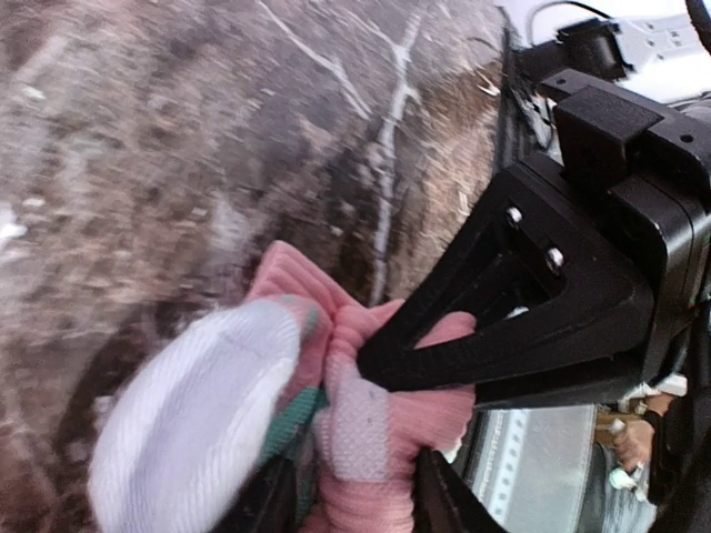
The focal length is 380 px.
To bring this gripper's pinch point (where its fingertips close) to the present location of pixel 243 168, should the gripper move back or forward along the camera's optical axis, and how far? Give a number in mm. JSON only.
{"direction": "forward", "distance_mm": 21}

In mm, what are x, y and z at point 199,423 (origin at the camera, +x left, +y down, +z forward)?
(28, 30, 65)

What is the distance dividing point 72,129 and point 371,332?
0.325 feet

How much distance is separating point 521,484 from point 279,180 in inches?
10.94

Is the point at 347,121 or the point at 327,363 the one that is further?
the point at 347,121

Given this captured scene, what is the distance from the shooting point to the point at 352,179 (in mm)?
147

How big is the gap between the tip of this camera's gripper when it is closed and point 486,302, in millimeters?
60

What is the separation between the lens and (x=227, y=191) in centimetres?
10.6

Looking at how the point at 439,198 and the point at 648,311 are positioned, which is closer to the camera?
the point at 648,311

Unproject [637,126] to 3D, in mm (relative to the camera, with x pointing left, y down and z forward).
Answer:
(-65, -32, 64)

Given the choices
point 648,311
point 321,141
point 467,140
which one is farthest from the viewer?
point 467,140

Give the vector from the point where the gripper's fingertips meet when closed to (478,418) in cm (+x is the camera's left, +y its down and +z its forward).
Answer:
(-7.5, 3.6, 11.3)

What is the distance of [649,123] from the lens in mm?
62

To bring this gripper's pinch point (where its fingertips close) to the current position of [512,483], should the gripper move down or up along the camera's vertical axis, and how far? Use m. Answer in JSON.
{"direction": "down", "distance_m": 0.103}

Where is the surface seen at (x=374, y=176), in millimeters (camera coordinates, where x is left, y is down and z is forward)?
(-12, -39, 158)

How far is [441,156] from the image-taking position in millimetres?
208

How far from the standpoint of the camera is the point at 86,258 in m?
0.07

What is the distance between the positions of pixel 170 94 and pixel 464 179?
0.597ft

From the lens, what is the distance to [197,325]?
7.7 centimetres

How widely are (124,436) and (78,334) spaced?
0.03 metres

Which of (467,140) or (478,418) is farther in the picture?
(467,140)

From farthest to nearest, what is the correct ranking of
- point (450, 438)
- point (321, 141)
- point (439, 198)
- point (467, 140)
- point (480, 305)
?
point (467, 140)
point (439, 198)
point (321, 141)
point (480, 305)
point (450, 438)

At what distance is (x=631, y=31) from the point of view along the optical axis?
26.5 centimetres

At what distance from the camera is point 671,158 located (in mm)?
58

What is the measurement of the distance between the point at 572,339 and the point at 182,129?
112 millimetres

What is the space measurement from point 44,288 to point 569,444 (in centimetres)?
49.4

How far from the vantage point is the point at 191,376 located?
7.0cm
